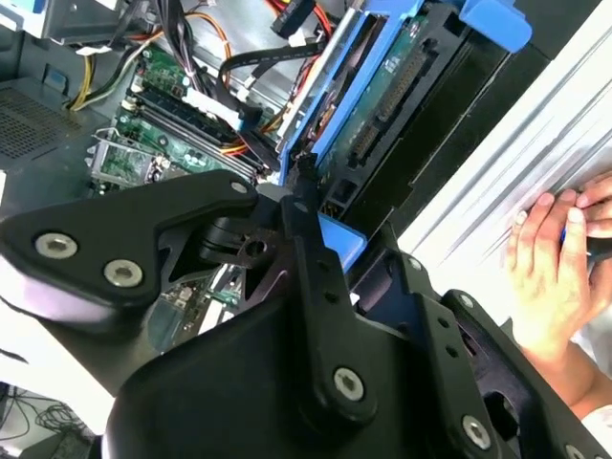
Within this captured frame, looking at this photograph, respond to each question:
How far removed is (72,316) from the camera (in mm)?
63

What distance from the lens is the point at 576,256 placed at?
14.76 inches

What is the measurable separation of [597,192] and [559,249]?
2.58 inches

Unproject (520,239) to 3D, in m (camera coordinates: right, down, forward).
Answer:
(0.241, 0.013, 0.421)

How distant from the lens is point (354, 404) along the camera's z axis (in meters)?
0.061

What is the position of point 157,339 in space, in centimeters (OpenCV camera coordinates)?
(-16.3, 12.5, 41.9)

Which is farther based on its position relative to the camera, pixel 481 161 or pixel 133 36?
pixel 481 161

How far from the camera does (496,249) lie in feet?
1.485

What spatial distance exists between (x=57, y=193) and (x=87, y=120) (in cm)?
7.8

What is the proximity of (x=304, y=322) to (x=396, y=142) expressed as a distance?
7.9 cm

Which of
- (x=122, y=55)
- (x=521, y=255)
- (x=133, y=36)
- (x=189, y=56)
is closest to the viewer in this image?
(x=189, y=56)

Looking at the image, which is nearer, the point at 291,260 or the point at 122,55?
the point at 291,260

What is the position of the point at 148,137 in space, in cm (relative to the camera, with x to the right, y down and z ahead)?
(-16.2, -9.4, 39.4)

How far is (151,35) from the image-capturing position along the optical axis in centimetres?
32.6

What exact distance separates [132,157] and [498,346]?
40.0cm

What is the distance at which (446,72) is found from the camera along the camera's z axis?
117mm

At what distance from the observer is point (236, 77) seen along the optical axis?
1.228 ft

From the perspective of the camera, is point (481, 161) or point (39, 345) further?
point (481, 161)

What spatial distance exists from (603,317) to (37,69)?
81.0 cm

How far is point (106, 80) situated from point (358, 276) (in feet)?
1.180

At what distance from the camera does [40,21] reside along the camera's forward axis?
216mm

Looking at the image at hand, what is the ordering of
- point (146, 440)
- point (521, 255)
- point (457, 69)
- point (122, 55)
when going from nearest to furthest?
point (146, 440) → point (457, 69) → point (122, 55) → point (521, 255)

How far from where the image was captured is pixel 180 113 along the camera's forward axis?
0.366 meters
